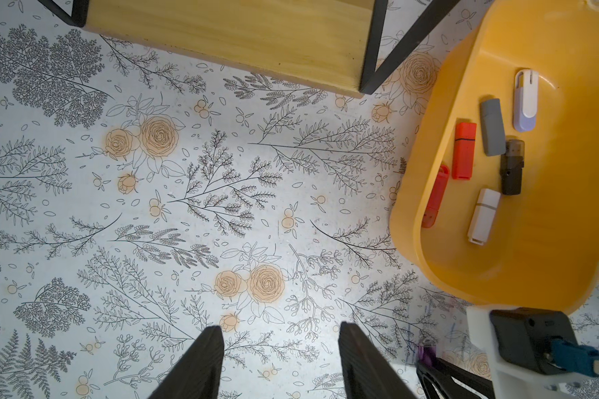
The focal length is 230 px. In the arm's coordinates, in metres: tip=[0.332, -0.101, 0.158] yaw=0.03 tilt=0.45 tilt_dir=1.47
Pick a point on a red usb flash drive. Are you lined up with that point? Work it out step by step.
Red usb flash drive: at (466, 129)
Going straight down, the gripper lands at: (268, 252)
Gap right in the picture: about 0.205 m
Gap up in the picture: about 0.118 m
Picture right, in the arm's axes = (cos(yaw), sin(yaw)) = (cos(0.03), sin(0.03)) = (1.000, 0.030)
Picture up, in the arm's axes = (-sin(yaw), cos(yaw)) = (-0.030, 1.000)
Move = gap right * picture right + gap up * picture up = 0.205 * (1.000, 0.030) + 0.118 * (-0.030, 1.000) = (0.201, 0.124) m
New position = tip + move = (0.332, -0.101) + (0.201, 0.124) = (0.533, 0.023) m
Length of the move = sqrt(0.201^2 + 0.124^2) = 0.236 m
Lined up (within 0.02 m)? 0.236 >= 0.02, so no
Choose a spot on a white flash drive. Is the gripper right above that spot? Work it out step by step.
White flash drive: at (489, 196)
Going straight down, the gripper lands at: (268, 252)
Gap right in the picture: about 0.231 m
Gap up in the picture: about 0.053 m
Picture right, in the arm's axes = (cos(yaw), sin(yaw)) = (cos(0.03), sin(0.03)) = (1.000, 0.030)
Picture up, in the arm's axes = (-sin(yaw), cos(yaw)) = (-0.030, 1.000)
Move = gap right * picture right + gap up * picture up = 0.231 * (1.000, 0.030) + 0.053 * (-0.030, 1.000) = (0.229, 0.060) m
New position = tip + move = (0.332, -0.101) + (0.229, 0.060) = (0.561, -0.041) m
Length of the move = sqrt(0.229^2 + 0.060^2) = 0.237 m
Lined up (within 0.02 m)? 0.237 >= 0.02, so no
